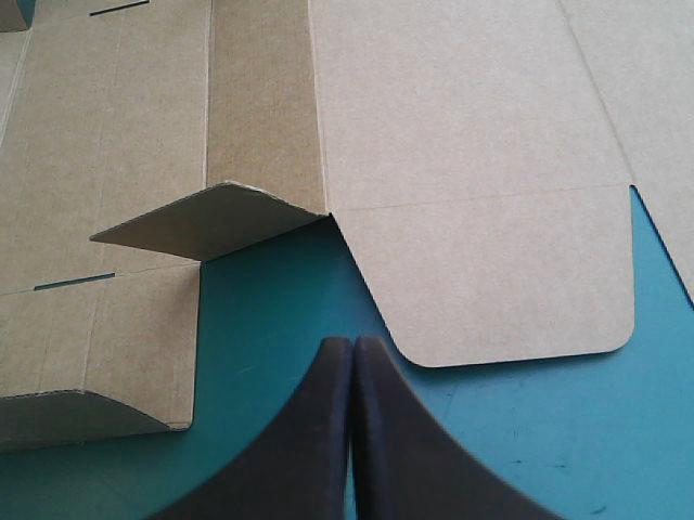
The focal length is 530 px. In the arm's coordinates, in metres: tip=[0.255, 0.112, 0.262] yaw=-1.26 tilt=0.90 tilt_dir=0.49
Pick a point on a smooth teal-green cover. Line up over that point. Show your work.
Smooth teal-green cover: at (589, 432)
Spot straight below the gripper: (419, 468)
Gap right in the image ≈ 0.084 m
Gap up in the image ≈ 0.017 m
Image right, in the arm's axes = (cos(yaw), sin(yaw)) = (cos(-1.26), sin(-1.26)) = (0.306, -0.952)
Image up, in the arm's axes = (-sin(yaw), cos(yaw)) = (0.952, 0.306)
Move = gap right × image right + gap up × image up = 0.084 × (0.306, -0.952) + 0.017 × (0.952, 0.306) = (0.042, -0.075) m
Target = tip + move = (0.255, 0.112) + (0.042, -0.075) = (0.297, 0.037) m
Distance to move = √(0.042² + (-0.075)²) = 0.086 m
Lined up before the move (within 0.02 m)? 0.086 ≥ 0.02, so no
